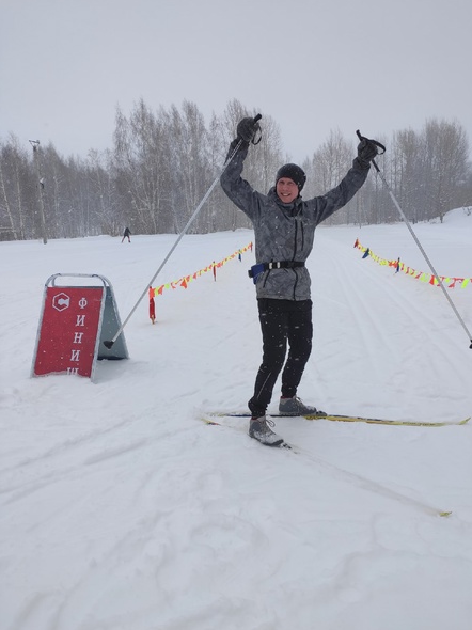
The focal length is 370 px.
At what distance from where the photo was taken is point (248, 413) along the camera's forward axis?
327cm

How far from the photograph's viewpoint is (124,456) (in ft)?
8.53

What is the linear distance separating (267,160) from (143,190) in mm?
14961

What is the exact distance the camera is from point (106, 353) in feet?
14.7

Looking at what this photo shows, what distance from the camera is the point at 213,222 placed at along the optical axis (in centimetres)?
4236

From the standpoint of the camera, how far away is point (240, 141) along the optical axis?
2867mm

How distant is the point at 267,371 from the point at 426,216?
2240 inches

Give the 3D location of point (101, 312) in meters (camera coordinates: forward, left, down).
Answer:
(3.99, 1.42, -0.03)

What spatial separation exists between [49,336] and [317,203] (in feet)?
9.86

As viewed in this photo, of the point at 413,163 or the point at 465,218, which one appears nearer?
the point at 465,218

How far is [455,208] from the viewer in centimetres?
4876

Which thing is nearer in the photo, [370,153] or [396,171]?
[370,153]

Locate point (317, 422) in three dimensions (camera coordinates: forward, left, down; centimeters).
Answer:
(318, -70, 91)

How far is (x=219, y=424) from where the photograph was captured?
3076mm

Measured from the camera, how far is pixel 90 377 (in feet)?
12.6

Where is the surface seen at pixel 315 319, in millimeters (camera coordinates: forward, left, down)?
(6525, -1389, 85)

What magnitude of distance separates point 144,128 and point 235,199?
3819 centimetres

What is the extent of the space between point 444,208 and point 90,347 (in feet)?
178

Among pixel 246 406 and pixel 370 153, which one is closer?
pixel 370 153

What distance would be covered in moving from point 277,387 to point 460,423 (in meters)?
1.65

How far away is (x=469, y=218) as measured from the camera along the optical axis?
39.7 m

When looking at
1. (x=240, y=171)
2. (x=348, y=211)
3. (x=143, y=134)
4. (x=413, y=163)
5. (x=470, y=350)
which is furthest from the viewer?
(x=348, y=211)

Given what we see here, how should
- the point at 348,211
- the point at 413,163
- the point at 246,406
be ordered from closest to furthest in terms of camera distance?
the point at 246,406 < the point at 413,163 < the point at 348,211
